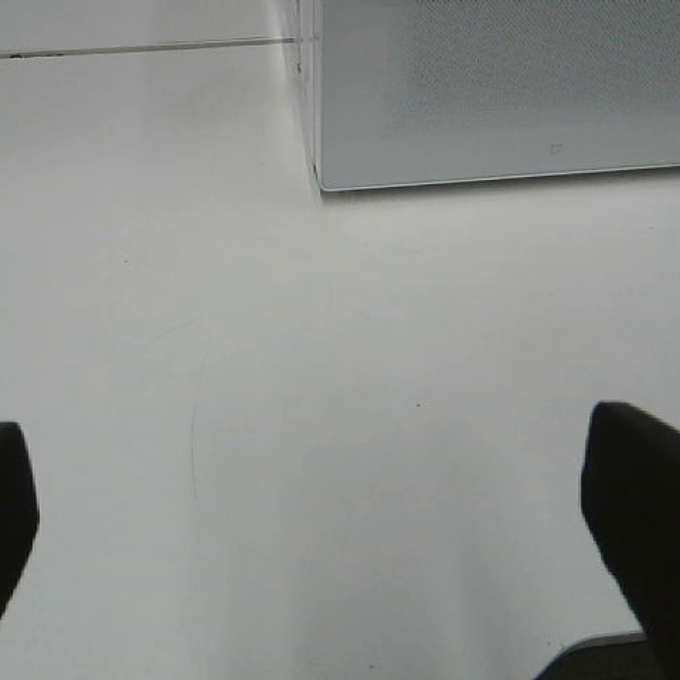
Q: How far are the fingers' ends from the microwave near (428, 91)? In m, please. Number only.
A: 0.397
